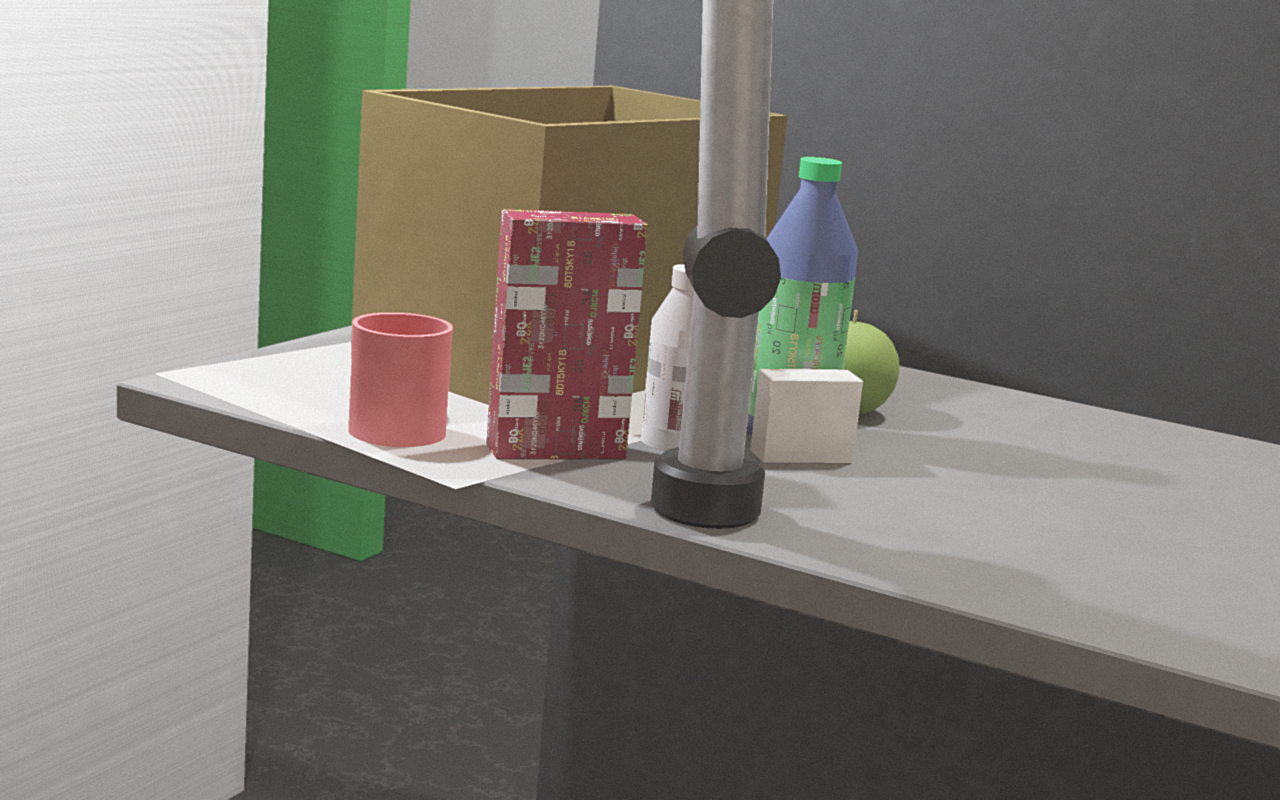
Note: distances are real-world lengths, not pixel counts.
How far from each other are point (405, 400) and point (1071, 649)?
19.17 inches

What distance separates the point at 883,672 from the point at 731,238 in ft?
2.846

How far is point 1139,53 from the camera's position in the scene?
5.172 ft

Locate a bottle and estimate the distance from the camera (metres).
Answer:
(808, 281), 1.280 metres

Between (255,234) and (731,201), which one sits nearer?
(731,201)

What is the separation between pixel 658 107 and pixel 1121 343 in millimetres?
486

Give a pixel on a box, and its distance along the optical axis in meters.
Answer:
(806,416), 1.261 meters

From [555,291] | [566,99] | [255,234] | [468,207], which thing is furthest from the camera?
[255,234]

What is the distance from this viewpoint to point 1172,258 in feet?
5.239

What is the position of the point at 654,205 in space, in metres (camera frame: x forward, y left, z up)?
(1.381, -0.011, 0.154)

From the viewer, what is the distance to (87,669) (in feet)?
6.062

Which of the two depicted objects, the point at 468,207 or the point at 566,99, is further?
the point at 566,99

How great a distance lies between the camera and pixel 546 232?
3.871 ft

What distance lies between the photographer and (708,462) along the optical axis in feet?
3.665

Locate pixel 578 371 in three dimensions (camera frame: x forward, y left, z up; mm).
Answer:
(1214, 43, 20)

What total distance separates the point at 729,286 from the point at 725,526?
156 millimetres

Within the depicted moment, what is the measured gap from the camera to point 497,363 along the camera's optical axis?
121.2cm

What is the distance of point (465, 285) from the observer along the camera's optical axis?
4.405ft

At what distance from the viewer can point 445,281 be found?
135.6 centimetres
